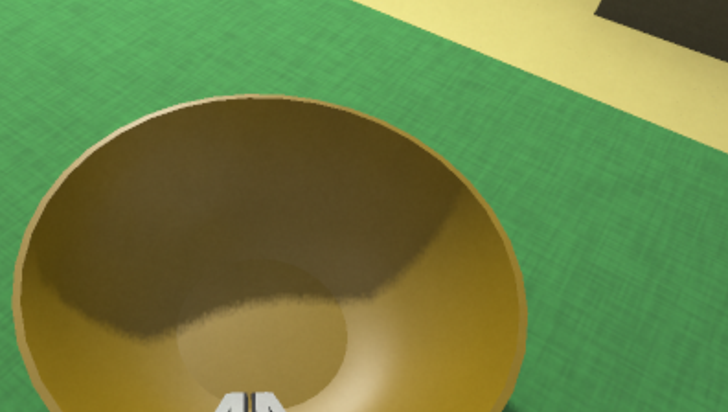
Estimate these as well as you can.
Check the photo: how much farther is the spot at pixel [594, 111] than the bowl located at [271, 293]? (in millimeters)
=> 150
Find the distance between the spot at pixel [159, 142] and the camera. (in millimeters)
=> 281
What's the depth of the spot at pixel [550, 116] in this frame? (in millimeters)
=> 430
Nearer to camera: the spot at pixel [556, 118], or the spot at pixel [390, 344]?
=> spot at pixel [390, 344]
How far is the spot at pixel [550, 116] away from the bowl located at [271, 293]? (in millimeters)
=> 237
